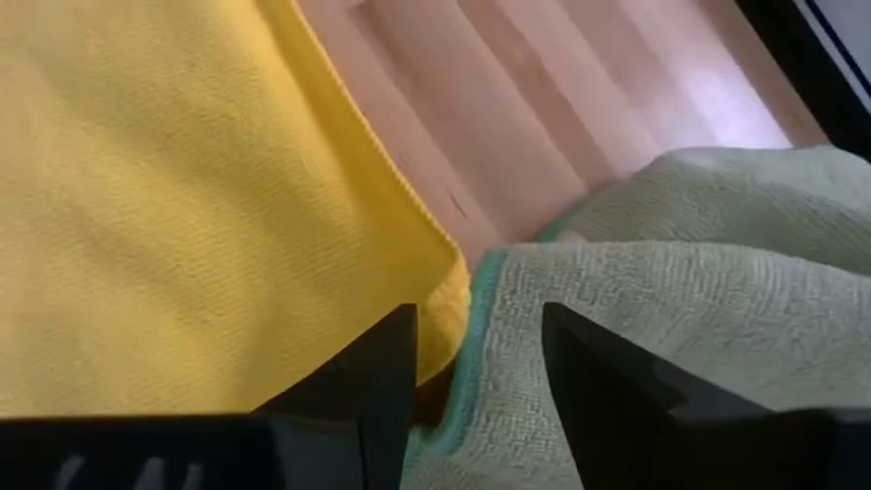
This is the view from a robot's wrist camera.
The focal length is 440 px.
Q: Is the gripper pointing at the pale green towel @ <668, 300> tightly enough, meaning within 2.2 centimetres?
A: No.
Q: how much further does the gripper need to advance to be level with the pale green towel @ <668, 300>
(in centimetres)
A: In the pointing direction, the distance still to close between the jaws and the pale green towel @ <668, 300> is 1.1 centimetres.
